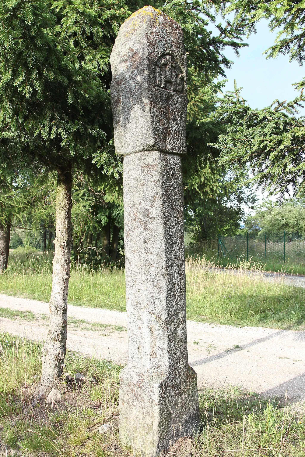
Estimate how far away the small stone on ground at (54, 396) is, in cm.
343.2
